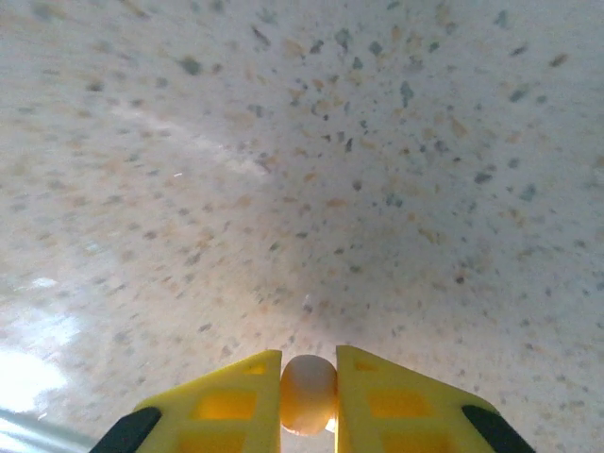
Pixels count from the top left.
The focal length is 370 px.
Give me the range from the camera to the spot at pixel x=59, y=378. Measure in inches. 6
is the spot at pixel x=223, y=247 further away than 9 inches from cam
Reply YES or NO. NO
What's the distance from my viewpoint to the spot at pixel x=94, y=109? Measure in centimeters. 8
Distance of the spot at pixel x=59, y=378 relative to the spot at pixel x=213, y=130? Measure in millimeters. 137
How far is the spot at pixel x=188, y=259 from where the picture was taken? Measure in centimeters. 10
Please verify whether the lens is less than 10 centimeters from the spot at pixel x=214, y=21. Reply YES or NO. YES
